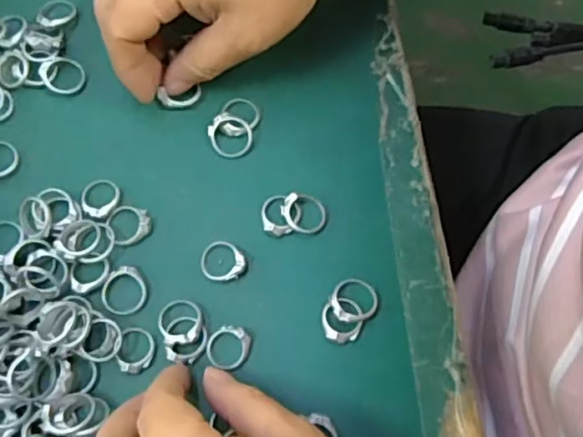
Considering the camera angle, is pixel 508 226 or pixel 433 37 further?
pixel 433 37

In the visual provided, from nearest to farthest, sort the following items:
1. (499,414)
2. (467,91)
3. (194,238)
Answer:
(194,238) → (499,414) → (467,91)

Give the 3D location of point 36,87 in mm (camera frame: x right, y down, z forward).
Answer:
(-134, -69, 327)

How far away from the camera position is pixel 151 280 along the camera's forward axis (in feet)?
0.973

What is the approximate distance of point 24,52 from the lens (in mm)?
328

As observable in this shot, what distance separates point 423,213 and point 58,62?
0.673 ft

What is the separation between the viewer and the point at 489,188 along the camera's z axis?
15.98 inches

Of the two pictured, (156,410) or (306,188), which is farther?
(306,188)

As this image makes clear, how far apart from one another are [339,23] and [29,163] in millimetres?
179

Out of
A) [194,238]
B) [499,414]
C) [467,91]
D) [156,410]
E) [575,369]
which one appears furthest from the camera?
[467,91]

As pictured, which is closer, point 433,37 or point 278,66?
point 278,66

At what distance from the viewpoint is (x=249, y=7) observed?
27.2 cm

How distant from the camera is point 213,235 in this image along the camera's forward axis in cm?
30.1

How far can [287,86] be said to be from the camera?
326 millimetres

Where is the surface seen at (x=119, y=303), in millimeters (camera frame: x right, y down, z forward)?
(-81, 40, 293)

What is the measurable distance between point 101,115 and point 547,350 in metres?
0.251

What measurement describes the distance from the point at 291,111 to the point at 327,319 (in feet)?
0.360

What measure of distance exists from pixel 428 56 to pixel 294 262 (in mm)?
919

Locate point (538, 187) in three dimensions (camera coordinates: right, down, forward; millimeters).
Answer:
(148, -19, 373)

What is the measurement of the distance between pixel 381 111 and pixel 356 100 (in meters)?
0.014

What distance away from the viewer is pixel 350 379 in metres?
0.280

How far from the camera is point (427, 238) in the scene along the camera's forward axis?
0.984 ft

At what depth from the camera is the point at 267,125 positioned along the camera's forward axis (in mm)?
319
